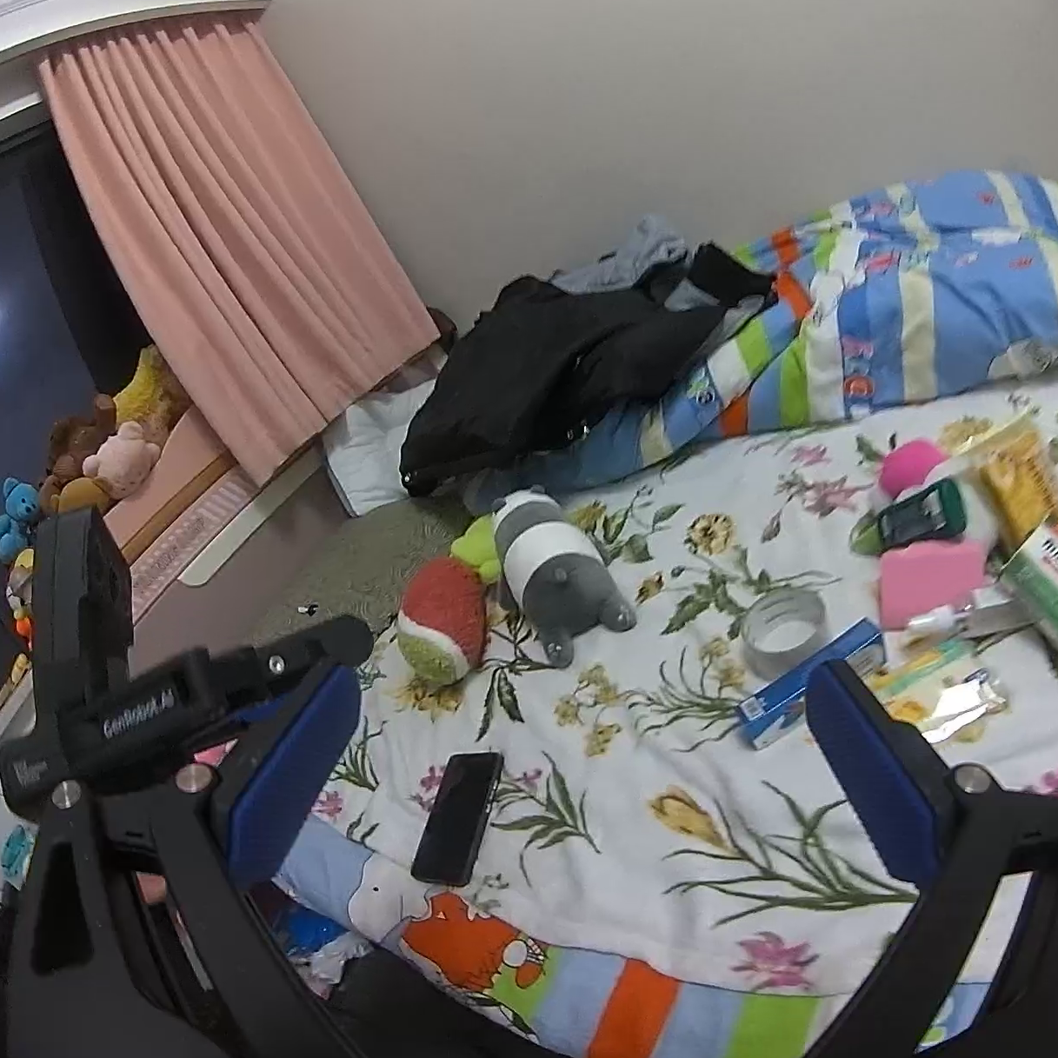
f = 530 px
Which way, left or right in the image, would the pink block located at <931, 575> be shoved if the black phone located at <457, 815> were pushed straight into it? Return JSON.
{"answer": "right"}

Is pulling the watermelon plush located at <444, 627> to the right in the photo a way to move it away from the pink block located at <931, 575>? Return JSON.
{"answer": "no"}

